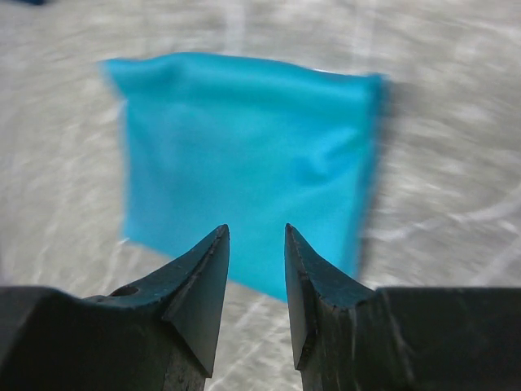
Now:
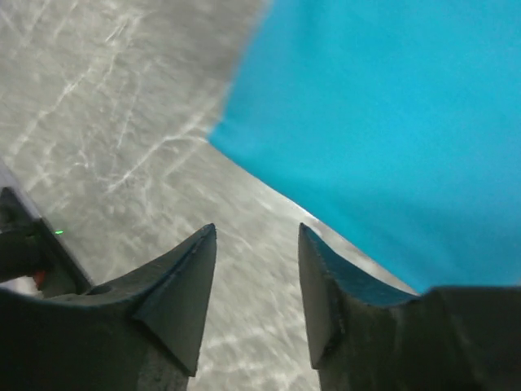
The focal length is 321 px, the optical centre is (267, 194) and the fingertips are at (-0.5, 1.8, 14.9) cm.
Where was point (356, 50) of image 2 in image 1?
[186, 156]
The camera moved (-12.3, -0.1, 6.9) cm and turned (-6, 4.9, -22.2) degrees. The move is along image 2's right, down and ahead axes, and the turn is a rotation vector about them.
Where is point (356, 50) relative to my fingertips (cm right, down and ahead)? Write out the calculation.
In image 1: (186, 156)
Lens distortion: small
Without the rotation = (186, 156) rotated by (6, -4.9, 22.2) degrees = (183, 86)
Parallax in x = 183 - 356 = -173 px
Pixels from centre = 183 - 267 = -84 px
Depth = (focal length * move right - pixels from centre * move ahead) / parallax = (321 * (-12.3) - (-84) * 6.9) / (-173) = (-3948.3 - (-579.6)) / (-173) = -3368.7 / (-173) = 19.5 cm
Right of the camera = (x - centre x) * depth / focal length = (356 - 267) * 19.5 / 321 = 5.4 cm
Down from the camera = (y - centre y) * depth / focal length = (50 - 194) * 19.5 / 321 = -8.7 cm
From the fingertips = (right, down, depth) - fingertips = (5.4, -8.7, 19.5) - (-0.5, 1.8, 14.9) = (5.9, -10.5, 4.6) cm
If I closed now, would that point be between the fingertips? no
